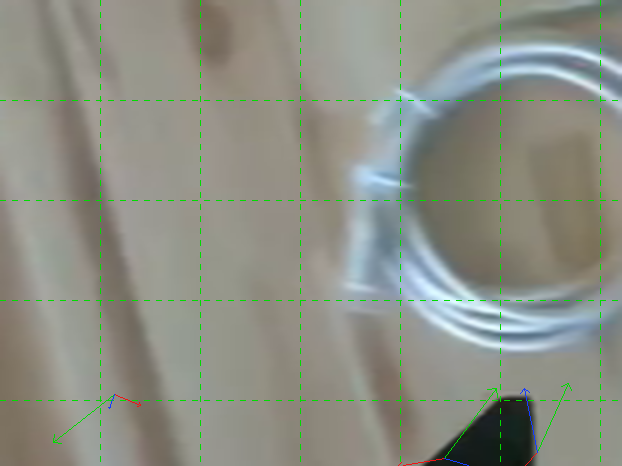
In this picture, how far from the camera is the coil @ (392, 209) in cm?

39.7 cm

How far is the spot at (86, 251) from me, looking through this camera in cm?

44.3 cm

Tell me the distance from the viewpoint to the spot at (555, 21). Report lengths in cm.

40.7 cm

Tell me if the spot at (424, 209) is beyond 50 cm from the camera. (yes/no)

no

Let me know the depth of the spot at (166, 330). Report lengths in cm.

43.2 cm

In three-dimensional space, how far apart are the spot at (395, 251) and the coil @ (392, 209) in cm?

1.8 cm

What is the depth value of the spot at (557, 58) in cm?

38.7 cm

